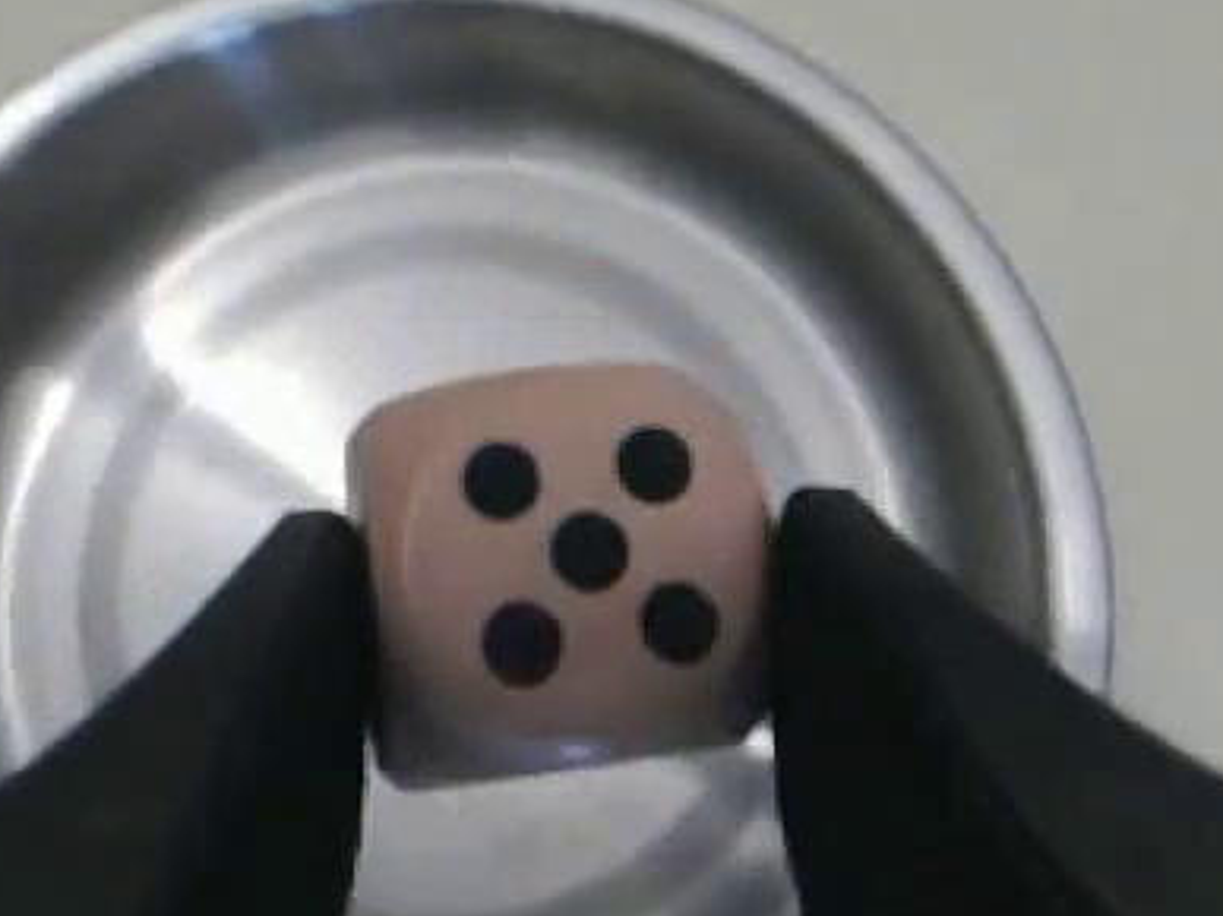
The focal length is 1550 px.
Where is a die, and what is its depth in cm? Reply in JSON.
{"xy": [560, 519], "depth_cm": 11.4}
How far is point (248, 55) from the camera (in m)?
0.23
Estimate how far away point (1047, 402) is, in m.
0.20
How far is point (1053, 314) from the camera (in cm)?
24.5
